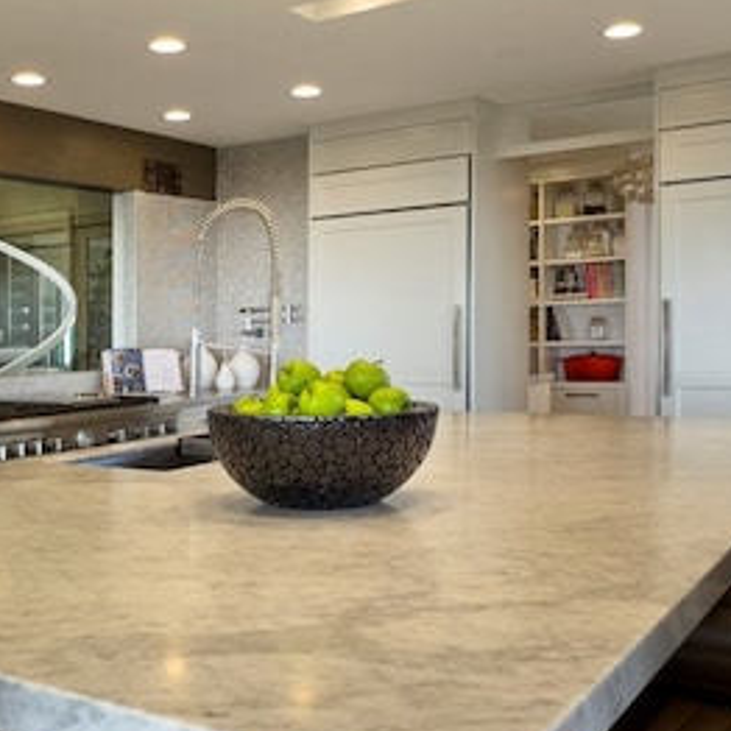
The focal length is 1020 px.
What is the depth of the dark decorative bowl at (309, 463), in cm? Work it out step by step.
Edges: (210, 442), (434, 438)
Real span: about 33.6 cm
Span in the image = sqrt((434 - 210)^2 + (442 - 438)^2) = 224 px
Distance = focal length * real span / span in the image = 1020 * 33.6 / 224 = 153.0 cm
